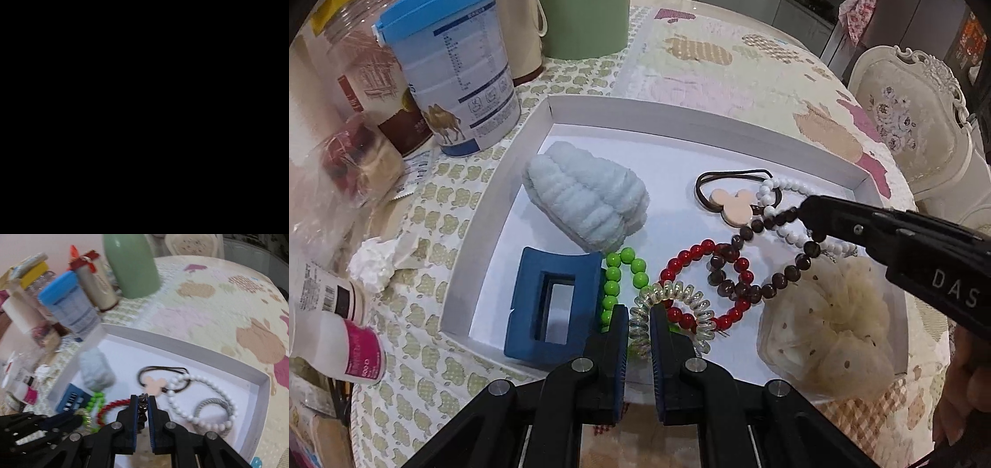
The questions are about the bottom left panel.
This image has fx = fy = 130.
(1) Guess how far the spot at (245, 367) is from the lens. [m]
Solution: 0.150 m
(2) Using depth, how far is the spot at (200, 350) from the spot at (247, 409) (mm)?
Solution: 117 mm
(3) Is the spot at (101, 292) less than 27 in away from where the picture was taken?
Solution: yes
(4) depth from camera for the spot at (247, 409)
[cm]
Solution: 13.5 cm
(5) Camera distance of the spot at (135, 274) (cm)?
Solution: 32.4 cm
